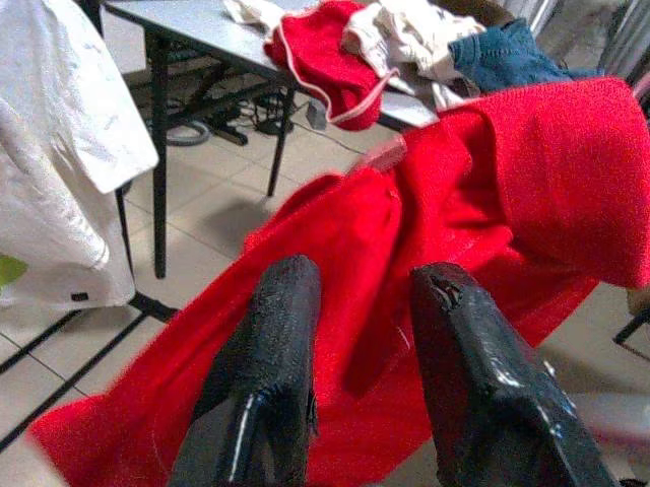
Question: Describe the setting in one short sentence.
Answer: It is an indoor room with a tiled floor and a table with clothes piled on it.

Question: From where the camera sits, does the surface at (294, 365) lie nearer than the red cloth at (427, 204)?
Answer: yes

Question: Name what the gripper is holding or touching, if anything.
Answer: A piece of red fabric

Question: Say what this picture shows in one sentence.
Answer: Two black gripper fingers are at a large piece of red fabric, with a table of red, white and blue cloth items behind it and white fabric hanging on the left.

